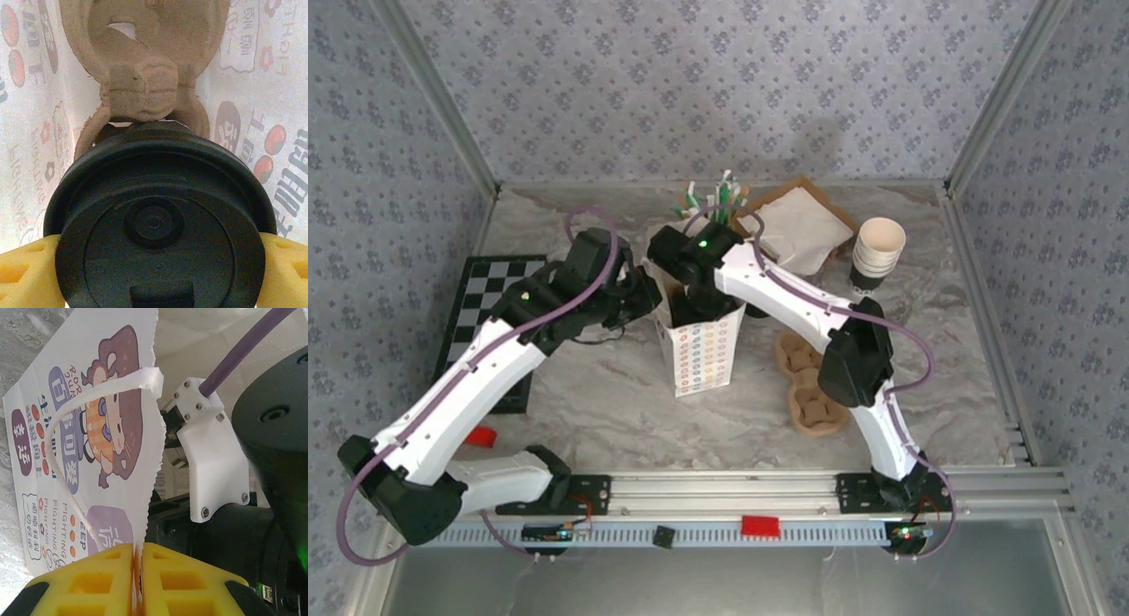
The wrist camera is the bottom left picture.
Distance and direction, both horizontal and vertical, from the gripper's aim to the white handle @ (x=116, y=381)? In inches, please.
Left by 0.3 inches / up by 2.3 inches
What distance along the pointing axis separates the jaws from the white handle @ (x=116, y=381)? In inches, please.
1.4 inches
